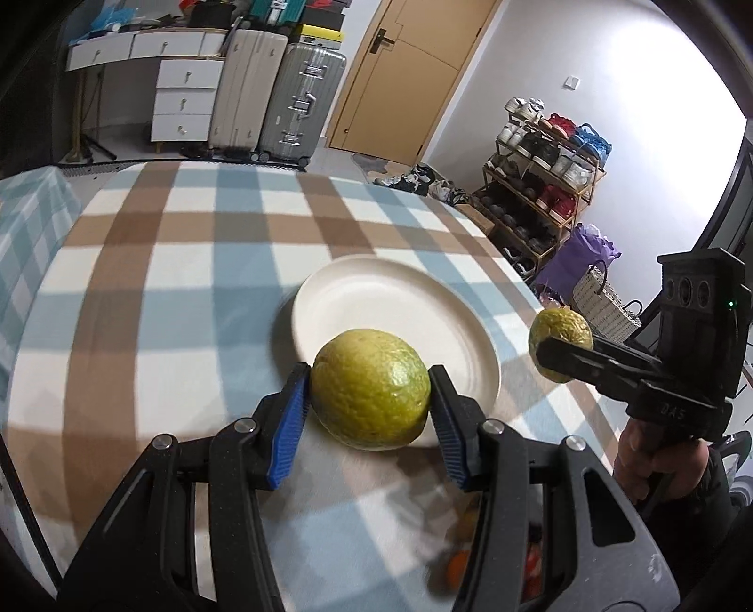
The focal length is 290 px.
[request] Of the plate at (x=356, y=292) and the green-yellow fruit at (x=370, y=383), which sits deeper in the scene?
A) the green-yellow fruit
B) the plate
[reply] B)
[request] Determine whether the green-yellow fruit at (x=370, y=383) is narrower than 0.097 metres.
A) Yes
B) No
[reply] A)
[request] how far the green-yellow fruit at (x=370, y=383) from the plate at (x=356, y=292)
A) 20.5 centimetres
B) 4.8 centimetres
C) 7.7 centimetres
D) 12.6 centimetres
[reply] A)
